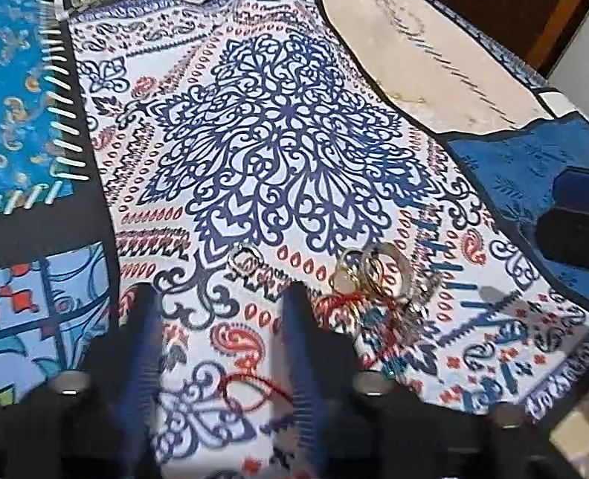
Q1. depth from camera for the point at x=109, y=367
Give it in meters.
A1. 0.086 m

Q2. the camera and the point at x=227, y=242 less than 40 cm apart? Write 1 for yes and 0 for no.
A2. 1

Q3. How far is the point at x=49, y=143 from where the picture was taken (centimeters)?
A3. 19.8 cm

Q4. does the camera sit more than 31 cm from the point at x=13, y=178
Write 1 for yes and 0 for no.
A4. 0

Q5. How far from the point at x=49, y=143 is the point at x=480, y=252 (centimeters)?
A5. 20.8 cm

